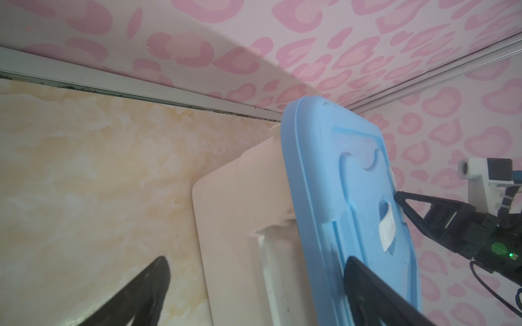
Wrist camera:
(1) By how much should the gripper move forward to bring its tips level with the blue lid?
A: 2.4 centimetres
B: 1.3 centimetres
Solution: A: 2.4 centimetres
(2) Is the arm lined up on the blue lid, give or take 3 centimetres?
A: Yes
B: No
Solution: B: No
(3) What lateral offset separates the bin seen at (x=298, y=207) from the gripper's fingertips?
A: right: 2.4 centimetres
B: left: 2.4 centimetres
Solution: A: right: 2.4 centimetres
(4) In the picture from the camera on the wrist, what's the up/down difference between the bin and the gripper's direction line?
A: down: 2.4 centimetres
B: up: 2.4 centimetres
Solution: B: up: 2.4 centimetres
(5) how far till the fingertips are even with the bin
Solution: 1.5 centimetres
